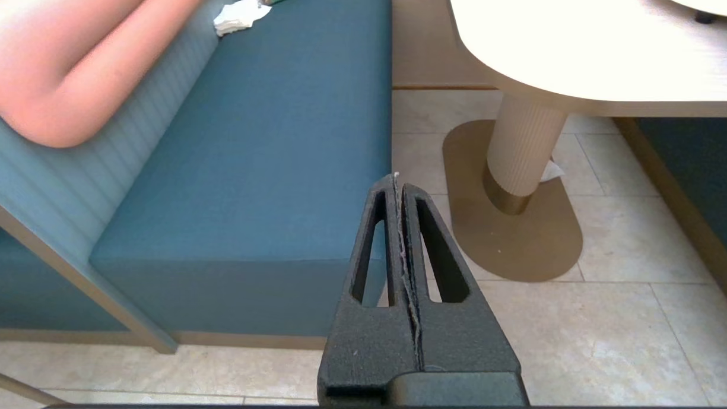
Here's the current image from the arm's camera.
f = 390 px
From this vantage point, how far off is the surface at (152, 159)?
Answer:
30.3 inches
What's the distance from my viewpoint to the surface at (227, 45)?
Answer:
43.2 inches
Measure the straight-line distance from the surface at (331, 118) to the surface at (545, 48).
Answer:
18.3 inches
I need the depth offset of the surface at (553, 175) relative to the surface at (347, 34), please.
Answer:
9.8 inches
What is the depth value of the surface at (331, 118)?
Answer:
32.8 inches
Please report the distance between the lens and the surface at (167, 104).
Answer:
33.8 inches
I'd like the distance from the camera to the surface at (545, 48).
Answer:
18.3 inches
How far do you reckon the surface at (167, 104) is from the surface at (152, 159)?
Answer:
6.4 inches
